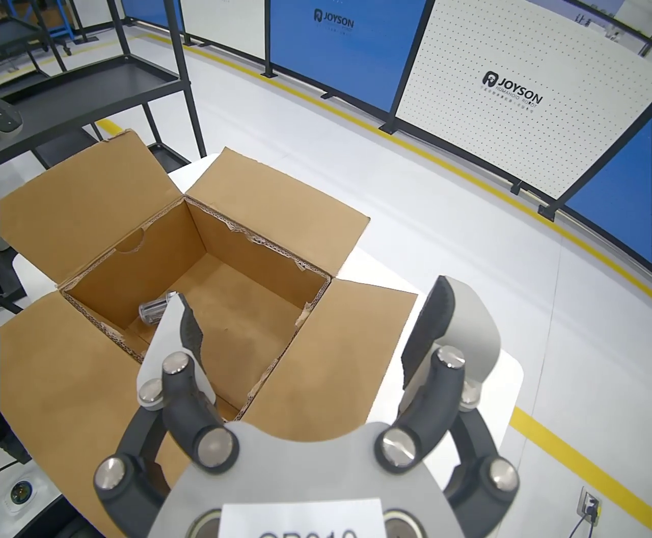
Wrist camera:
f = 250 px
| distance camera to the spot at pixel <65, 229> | 31.6 centimetres |
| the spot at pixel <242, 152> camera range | 174.7 centimetres |
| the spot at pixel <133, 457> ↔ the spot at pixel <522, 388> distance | 149.3 centimetres |
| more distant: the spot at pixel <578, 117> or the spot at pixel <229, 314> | the spot at pixel <578, 117> |
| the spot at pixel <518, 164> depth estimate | 182.1 centimetres |
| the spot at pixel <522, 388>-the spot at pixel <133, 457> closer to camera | the spot at pixel <133, 457> |
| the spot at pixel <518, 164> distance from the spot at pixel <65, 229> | 253.5 centimetres |
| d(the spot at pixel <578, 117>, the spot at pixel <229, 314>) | 234.9 centimetres |
